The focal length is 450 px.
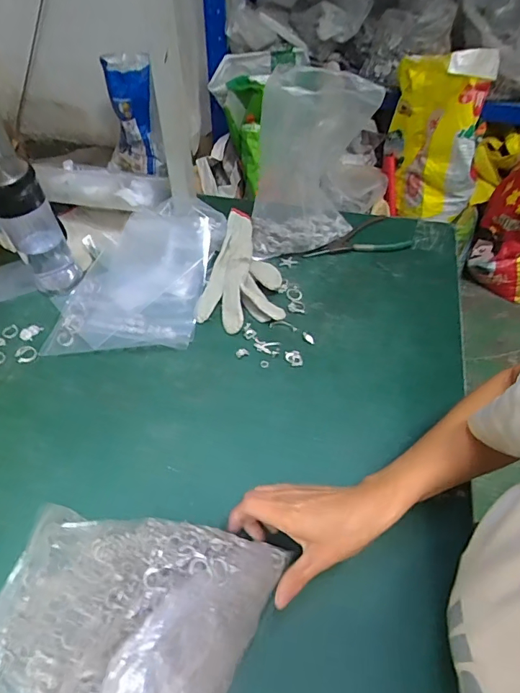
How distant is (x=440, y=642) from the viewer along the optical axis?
0.368 m

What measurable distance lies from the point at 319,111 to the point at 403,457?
0.419 meters

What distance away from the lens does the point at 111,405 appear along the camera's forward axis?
53.9 centimetres

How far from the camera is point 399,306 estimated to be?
62.8 centimetres

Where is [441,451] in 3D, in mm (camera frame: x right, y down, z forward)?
(162, 94, 401)

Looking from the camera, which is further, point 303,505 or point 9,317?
point 9,317

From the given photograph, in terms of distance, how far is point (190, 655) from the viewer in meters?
0.311

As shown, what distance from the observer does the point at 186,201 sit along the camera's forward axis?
0.707 m

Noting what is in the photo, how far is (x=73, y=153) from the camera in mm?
2557

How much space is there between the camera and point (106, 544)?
0.418 m

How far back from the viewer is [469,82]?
4.067 ft

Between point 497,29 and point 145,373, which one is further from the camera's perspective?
point 497,29

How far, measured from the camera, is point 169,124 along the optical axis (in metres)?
0.651

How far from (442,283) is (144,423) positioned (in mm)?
458

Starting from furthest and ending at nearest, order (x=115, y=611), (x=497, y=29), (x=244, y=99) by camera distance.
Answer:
(x=244, y=99)
(x=497, y=29)
(x=115, y=611)

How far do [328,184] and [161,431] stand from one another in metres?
1.121

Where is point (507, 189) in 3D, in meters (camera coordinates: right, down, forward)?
(0.793, -0.504, 1.439)

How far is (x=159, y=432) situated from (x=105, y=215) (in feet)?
1.366

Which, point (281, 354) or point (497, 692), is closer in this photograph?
point (497, 692)

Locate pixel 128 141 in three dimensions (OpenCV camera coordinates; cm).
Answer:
(-60.1, -93.7, 205.4)

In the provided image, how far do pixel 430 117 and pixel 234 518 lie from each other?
53.33 inches

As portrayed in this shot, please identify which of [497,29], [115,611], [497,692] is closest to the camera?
[497,692]

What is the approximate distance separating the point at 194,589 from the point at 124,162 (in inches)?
87.27
